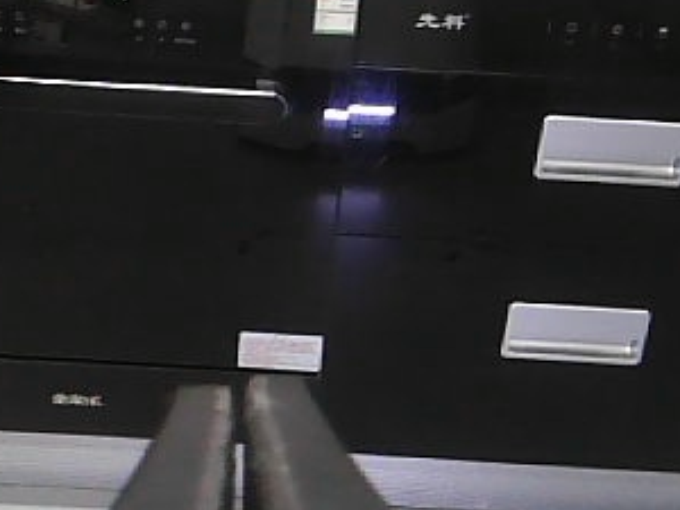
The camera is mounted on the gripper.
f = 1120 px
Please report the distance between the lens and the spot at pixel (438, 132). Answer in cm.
123.4 cm
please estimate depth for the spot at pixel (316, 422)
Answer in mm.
106 mm
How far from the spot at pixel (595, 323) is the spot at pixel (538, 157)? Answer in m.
0.232 m
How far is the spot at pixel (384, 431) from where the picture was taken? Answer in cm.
143.1 cm
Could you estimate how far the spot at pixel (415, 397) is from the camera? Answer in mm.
1407 mm
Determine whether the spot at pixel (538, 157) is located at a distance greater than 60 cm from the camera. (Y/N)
Y
